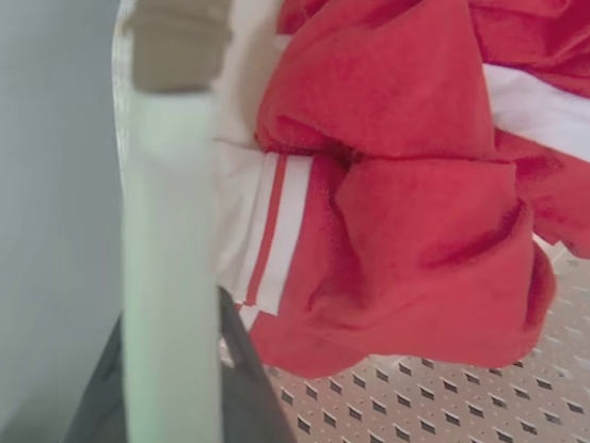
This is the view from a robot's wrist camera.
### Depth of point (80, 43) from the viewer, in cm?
36 cm

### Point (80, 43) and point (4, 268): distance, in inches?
7 in

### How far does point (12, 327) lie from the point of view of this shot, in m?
0.39 m

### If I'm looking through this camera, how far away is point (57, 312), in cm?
40 cm

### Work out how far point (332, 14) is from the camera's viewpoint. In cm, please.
20 cm

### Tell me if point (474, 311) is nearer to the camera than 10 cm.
no

